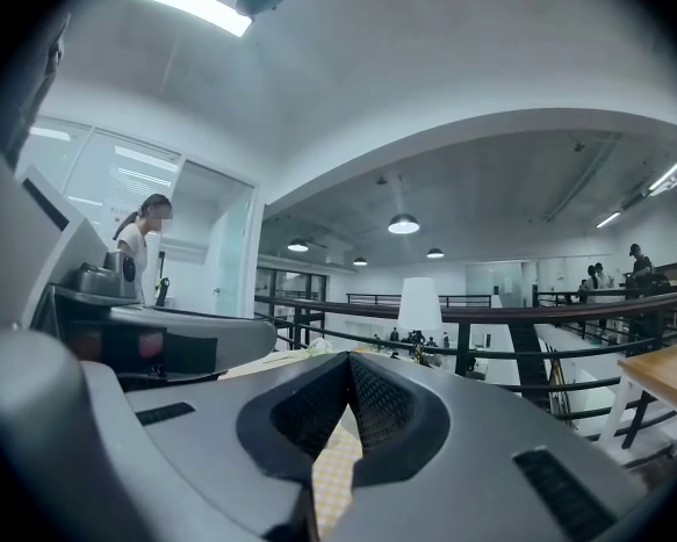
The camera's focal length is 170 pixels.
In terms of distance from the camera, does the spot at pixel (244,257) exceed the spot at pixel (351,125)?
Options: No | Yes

Yes

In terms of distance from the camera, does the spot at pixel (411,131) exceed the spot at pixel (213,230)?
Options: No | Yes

No

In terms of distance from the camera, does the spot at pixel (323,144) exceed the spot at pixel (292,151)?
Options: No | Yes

No

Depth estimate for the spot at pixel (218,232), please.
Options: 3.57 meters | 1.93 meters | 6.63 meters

1.93 meters

